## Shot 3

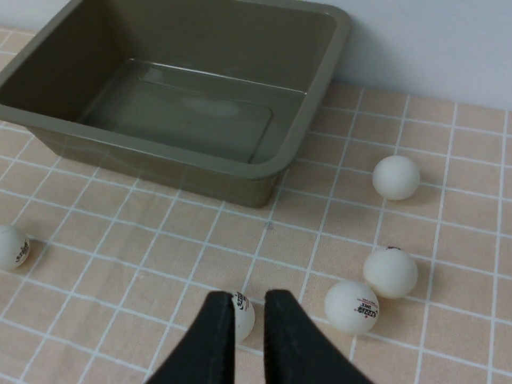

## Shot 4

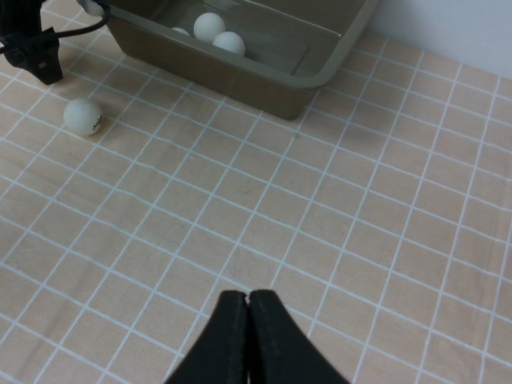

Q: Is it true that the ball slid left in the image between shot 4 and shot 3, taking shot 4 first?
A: no
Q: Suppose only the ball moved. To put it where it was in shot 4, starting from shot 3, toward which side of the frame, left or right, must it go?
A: left
